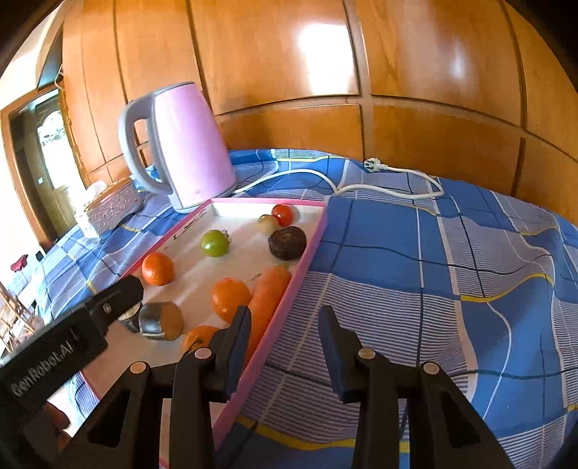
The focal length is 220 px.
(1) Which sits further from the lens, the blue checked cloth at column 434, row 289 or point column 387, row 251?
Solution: Point column 387, row 251 is further away.
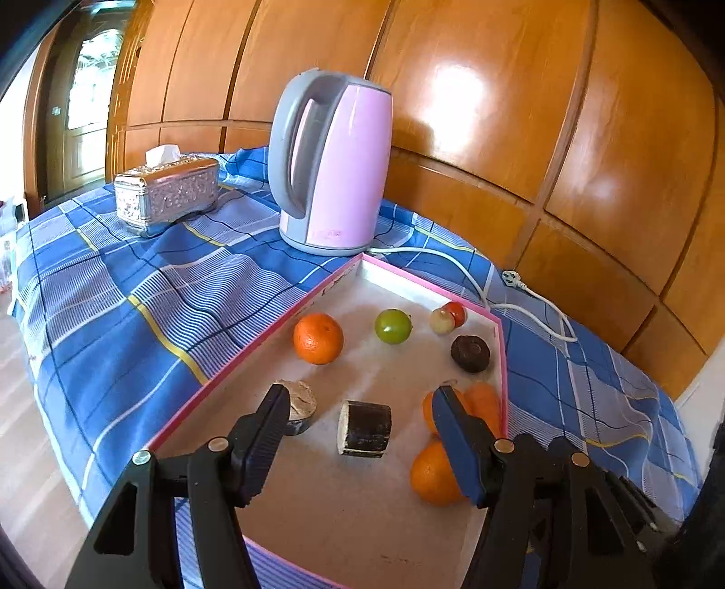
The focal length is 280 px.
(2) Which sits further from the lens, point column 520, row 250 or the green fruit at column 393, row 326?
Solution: Point column 520, row 250 is further away.
